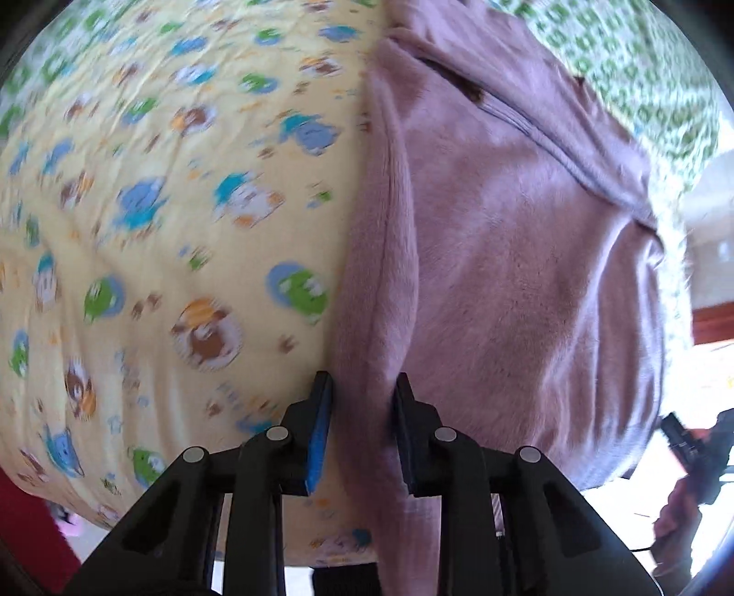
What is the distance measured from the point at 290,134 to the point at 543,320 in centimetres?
20.2

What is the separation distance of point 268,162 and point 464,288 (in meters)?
0.14

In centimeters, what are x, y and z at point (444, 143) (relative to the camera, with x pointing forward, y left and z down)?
(16.8, -5.8, -11.4)

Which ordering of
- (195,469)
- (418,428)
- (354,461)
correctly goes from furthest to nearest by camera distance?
1. (354,461)
2. (418,428)
3. (195,469)

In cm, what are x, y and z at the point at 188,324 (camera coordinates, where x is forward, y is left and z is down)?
(11.9, 8.4, 0.9)

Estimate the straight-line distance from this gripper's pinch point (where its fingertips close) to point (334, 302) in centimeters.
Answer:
4.1

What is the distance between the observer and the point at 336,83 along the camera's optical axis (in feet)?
0.57

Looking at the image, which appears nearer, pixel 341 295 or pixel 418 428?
pixel 418 428

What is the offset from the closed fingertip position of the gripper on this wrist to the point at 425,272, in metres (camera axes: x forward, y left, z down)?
(0.014, -0.033, -0.053)

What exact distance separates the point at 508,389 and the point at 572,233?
147mm

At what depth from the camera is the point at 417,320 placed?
5.56 inches

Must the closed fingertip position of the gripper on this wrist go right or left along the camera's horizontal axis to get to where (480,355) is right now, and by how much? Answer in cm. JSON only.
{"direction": "right", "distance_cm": 6.6}

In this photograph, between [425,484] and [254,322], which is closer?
[425,484]

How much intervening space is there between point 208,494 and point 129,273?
0.396 feet

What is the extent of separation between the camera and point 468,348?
0.14 meters

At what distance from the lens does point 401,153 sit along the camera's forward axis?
0.15 meters

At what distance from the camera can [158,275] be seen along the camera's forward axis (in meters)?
0.12

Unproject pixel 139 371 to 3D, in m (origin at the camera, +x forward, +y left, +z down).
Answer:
(0.109, 0.114, 0.033)

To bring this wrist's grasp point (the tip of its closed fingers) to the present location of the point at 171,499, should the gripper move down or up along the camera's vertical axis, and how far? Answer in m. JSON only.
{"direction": "down", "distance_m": 0.019}

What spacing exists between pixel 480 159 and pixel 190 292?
20.1 centimetres

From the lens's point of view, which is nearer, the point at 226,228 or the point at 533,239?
the point at 226,228

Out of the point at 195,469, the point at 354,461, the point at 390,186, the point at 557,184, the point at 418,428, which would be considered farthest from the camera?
the point at 557,184

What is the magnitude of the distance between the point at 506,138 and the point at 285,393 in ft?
0.81

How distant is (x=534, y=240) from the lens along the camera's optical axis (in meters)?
0.17

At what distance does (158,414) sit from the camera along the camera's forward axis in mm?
108

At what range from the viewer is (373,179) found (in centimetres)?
15.1

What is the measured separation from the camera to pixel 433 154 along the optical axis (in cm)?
16.4
